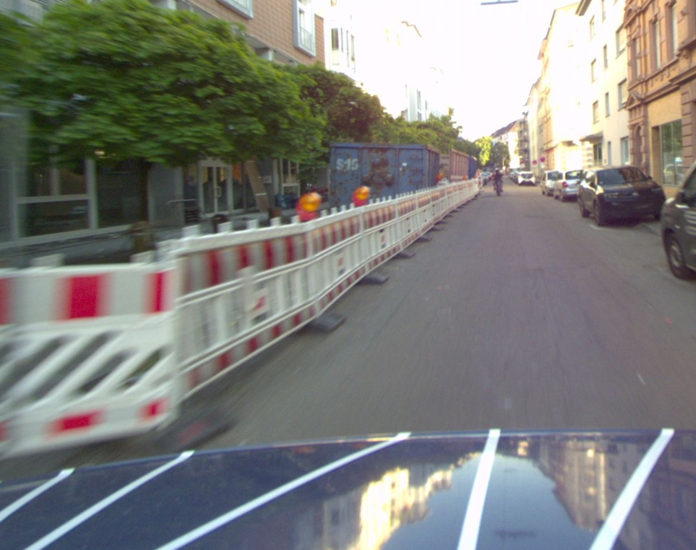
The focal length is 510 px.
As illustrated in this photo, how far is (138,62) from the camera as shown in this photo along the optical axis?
26.8 ft

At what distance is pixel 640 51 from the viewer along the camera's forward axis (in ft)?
57.4

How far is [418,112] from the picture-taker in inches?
2298

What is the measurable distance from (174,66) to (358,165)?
5.68 m

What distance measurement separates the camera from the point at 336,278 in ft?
21.9

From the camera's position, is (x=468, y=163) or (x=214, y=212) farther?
(x=468, y=163)

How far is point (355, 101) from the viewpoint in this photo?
1715 centimetres

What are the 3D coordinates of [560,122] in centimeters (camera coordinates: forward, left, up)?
(4691, -2126, 1506)

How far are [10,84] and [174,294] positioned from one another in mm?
3259

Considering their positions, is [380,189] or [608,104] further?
[608,104]

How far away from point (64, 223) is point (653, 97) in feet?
68.4

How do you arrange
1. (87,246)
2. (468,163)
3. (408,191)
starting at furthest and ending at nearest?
(468,163), (87,246), (408,191)

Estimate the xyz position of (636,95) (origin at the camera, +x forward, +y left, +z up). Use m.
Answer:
(18.47, -12.05, 7.38)

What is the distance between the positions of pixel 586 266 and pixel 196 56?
23.7 feet

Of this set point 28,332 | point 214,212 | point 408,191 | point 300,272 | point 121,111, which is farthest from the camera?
point 214,212

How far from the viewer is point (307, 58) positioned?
2849 cm

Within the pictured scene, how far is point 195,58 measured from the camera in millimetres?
8512

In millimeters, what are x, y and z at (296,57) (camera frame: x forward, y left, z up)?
(27085, 2600, 11390)

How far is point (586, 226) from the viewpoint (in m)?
13.6

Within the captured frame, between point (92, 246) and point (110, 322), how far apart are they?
13.1 meters

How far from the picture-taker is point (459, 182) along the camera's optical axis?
22304mm

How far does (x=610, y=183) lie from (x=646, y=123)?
20.6 ft

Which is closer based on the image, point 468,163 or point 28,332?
point 28,332
